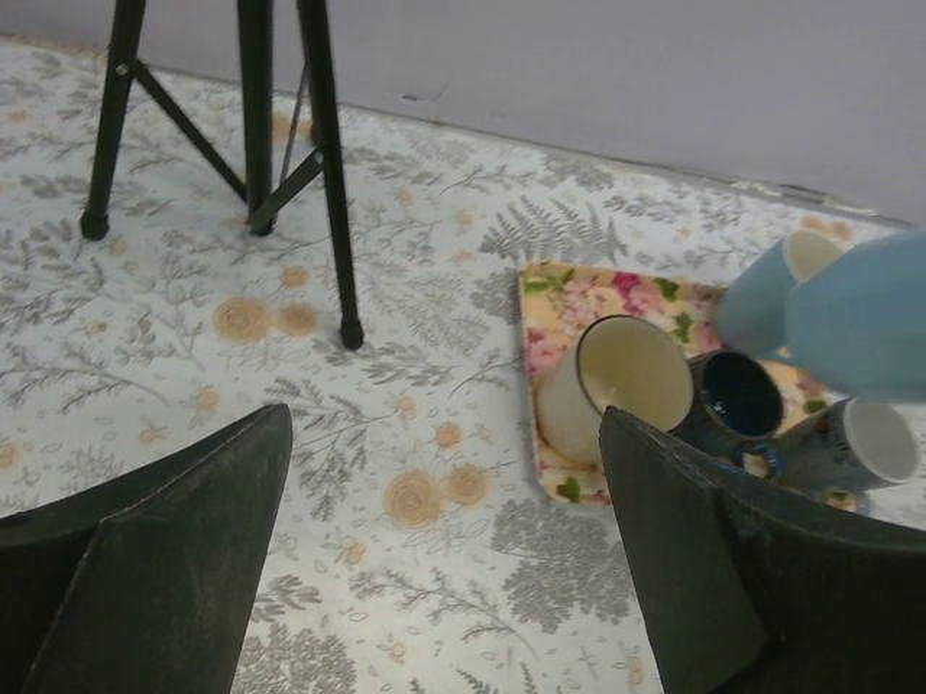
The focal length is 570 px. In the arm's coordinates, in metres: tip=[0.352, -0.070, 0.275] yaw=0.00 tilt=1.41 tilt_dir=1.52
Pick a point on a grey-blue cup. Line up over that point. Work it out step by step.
Grey-blue cup: at (750, 310)
Where the gripper would land: (335, 571)
Error right in the image ≈ 0.326 m
Error up in the image ≈ 0.218 m
Image right, in the arm's axes = (cos(yaw), sin(yaw)) = (cos(0.00), sin(0.00)) = (1.000, 0.000)
Image up, in the arm's axes = (-sin(yaw), cos(yaw)) = (0.000, 1.000)
Move = error right × image right + error up × image up = 0.326 × (1.000, 0.000) + 0.218 × (0.000, 1.000) = (0.326, 0.218) m
Target = tip + move = (0.352, -0.070) + (0.326, 0.218) = (0.678, 0.148) m
Distance to move = √(0.326² + 0.218²) = 0.392 m
Lined up before the move (within 0.02 m)? 0.392 ≥ 0.02, so no
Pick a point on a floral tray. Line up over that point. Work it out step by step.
Floral tray: at (565, 297)
Where the gripper would land: (335, 571)
Error right in the image ≈ 0.177 m
Error up in the image ≈ 0.237 m
Image right, in the arm's axes = (cos(yaw), sin(yaw)) = (cos(0.00), sin(0.00)) = (1.000, 0.000)
Image up, in the arm's axes = (-sin(yaw), cos(yaw)) = (0.000, 1.000)
Move = error right × image right + error up × image up = 0.177 × (1.000, 0.000) + 0.237 × (0.000, 1.000) = (0.177, 0.237) m
Target = tip + move = (0.352, -0.070) + (0.177, 0.237) = (0.529, 0.167) m
Distance to move = √(0.177² + 0.237²) = 0.296 m
Lined up before the move (within 0.02 m)? 0.296 ≥ 0.02, so no
